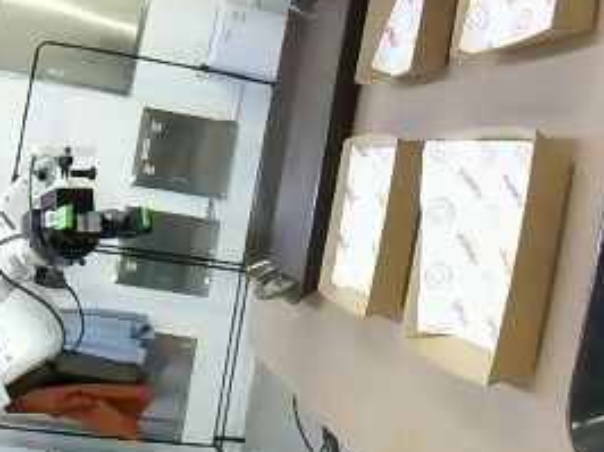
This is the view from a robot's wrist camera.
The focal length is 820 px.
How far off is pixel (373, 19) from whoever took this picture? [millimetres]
Somewhere near 768 mm.
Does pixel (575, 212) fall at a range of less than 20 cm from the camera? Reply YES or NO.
NO.
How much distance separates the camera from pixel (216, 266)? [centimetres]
Roughly 421 cm.
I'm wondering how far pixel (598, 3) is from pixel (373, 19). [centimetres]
Roughly 36 cm.
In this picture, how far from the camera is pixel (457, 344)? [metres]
That's 0.50 m.
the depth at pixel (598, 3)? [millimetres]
Looks like 434 mm.
